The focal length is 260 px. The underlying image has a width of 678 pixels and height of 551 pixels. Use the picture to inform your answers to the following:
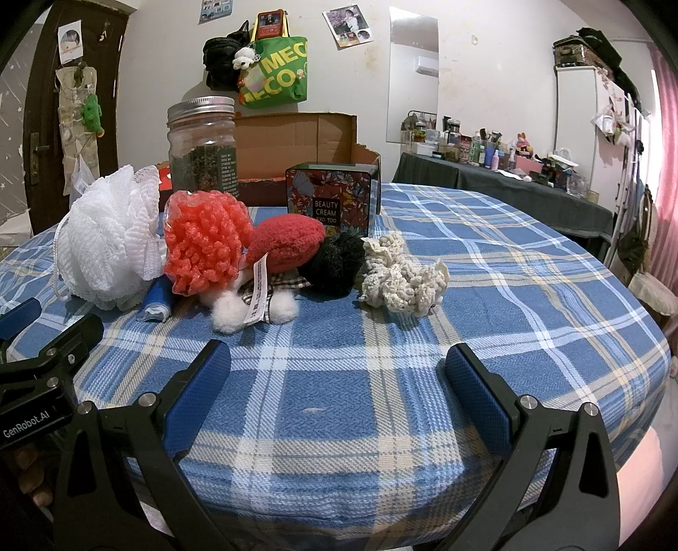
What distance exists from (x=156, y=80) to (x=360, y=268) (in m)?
1.81

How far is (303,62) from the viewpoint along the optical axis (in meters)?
0.94

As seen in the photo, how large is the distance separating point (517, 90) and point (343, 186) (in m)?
1.88

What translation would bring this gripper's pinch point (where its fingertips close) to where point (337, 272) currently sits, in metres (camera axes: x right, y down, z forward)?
(-0.001, -0.035, 0.013)

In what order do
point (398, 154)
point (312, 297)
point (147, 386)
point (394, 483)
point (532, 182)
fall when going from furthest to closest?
point (398, 154), point (532, 182), point (312, 297), point (147, 386), point (394, 483)

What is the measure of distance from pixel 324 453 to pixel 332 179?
0.17 meters

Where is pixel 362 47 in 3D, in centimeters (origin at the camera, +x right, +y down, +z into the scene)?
(14.1, -120.9, 103.3)

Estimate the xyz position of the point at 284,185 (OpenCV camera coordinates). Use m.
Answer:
(-0.058, -0.094, 0.276)

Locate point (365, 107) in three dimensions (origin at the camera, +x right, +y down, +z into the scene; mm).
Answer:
(157, -880, 1213)

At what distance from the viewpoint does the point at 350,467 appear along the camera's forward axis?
0.07 m

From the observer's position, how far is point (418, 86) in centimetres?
115.1

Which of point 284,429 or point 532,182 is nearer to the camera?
point 284,429

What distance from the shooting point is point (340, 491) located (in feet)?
0.19

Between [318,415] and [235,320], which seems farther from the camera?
[235,320]

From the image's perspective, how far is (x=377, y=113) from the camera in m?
1.23

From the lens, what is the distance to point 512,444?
0.05m

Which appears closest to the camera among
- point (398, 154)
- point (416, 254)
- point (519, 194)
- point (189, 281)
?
point (189, 281)

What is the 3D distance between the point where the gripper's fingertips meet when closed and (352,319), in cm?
1.4

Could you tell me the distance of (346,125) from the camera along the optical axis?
0.47 metres

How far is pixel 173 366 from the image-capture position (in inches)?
3.83

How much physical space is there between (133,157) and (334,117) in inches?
62.25

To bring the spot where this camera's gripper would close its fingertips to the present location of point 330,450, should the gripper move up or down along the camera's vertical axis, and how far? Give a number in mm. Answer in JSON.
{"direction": "down", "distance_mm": 22}

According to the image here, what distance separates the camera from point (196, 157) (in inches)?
6.19

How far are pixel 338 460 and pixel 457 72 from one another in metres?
1.75

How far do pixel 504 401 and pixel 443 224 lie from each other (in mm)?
253

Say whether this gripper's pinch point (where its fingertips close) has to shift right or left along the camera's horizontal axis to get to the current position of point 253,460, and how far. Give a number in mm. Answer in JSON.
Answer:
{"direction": "left", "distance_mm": 28}

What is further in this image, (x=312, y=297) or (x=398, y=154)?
(x=398, y=154)
